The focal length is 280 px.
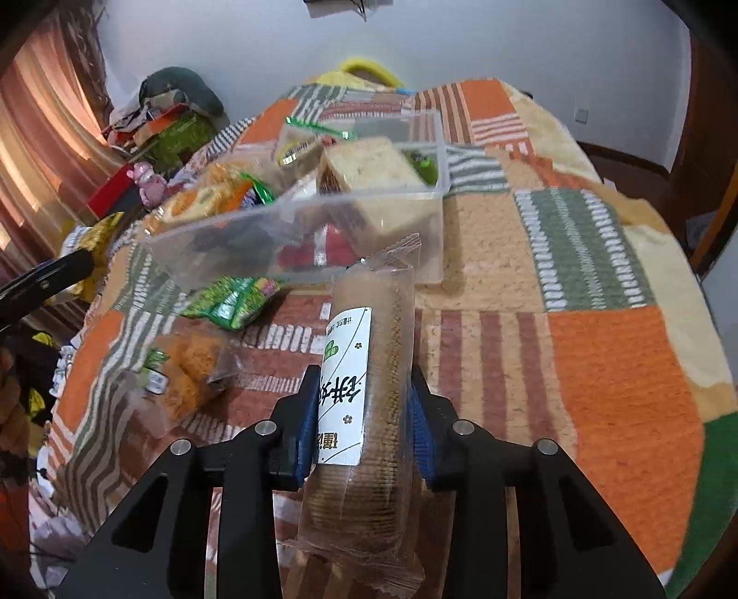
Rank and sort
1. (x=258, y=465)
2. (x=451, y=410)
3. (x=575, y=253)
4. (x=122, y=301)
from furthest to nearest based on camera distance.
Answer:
(x=122, y=301) → (x=575, y=253) → (x=451, y=410) → (x=258, y=465)

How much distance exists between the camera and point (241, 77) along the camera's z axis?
1139 millimetres

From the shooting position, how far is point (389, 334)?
0.103 m

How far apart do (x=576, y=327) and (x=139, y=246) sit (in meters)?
0.535

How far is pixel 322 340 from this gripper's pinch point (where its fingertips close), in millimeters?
50

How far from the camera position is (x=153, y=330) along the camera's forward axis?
0.816 ft

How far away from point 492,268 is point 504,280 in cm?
1.3

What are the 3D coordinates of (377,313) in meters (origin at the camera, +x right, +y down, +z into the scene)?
(0.006, 0.003, 0.107)

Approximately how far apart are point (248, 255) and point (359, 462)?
0.163 meters

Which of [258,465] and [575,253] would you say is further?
[575,253]

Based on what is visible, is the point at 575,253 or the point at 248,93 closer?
the point at 575,253

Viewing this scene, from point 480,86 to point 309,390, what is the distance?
2.306ft

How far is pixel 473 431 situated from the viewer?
0.245ft

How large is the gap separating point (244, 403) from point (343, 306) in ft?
0.319

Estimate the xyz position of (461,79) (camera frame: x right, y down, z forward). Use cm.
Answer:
(51.9, -117.2, 105.6)

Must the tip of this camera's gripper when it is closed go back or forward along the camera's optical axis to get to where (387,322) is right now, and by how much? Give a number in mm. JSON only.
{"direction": "back", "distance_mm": 24}

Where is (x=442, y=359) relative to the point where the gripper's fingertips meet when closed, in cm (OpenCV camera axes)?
(4.4, -0.7, 2.1)

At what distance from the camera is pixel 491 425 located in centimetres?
11.8

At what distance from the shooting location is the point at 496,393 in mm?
130

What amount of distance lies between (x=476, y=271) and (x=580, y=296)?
3.02 inches

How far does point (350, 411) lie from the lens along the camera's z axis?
0.088 metres

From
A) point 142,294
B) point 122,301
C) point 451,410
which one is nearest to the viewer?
point 451,410

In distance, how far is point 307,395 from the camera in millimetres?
95

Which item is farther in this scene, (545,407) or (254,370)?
(254,370)

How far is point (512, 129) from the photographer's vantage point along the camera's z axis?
381 millimetres

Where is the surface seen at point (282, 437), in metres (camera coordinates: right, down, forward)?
(-0.023, 0.039, 0.076)

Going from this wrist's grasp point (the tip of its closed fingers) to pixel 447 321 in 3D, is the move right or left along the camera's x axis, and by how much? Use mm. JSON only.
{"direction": "right", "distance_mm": 50}
